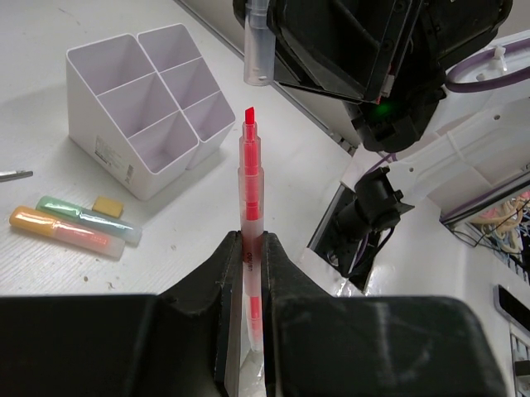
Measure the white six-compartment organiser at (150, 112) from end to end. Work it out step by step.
Physical span ≈ 21.5 cm
Opposite edges: (76, 142), (208, 69)
Apparent span = √((208 - 76)² + (142 - 69)²) = 151 px
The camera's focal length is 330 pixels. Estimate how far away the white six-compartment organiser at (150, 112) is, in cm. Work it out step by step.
Depth = focal length · physical span / apparent span = 330 · 21.5 / 151 = 47.0 cm
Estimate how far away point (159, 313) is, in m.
0.039
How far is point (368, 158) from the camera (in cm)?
78.2
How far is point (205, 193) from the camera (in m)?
0.502
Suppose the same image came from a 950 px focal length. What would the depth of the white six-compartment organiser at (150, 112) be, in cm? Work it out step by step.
Depth = focal length · physical span / apparent span = 950 · 21.5 / 151 = 135.3 cm
